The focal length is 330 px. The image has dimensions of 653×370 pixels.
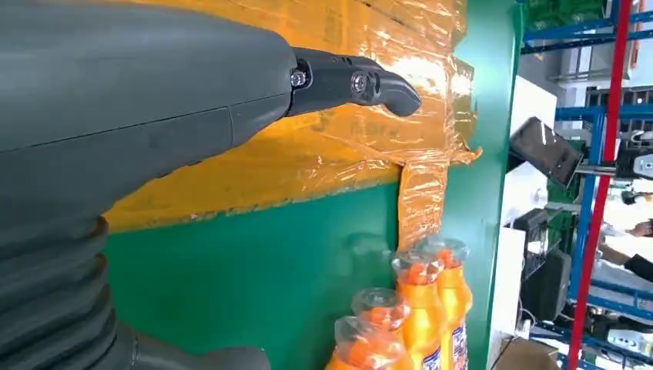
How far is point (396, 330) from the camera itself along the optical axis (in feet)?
1.139

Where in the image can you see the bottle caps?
[415,270]

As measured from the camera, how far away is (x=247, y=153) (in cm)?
26.2

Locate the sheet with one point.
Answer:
(308, 155)

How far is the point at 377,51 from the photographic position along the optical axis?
1.147 feet
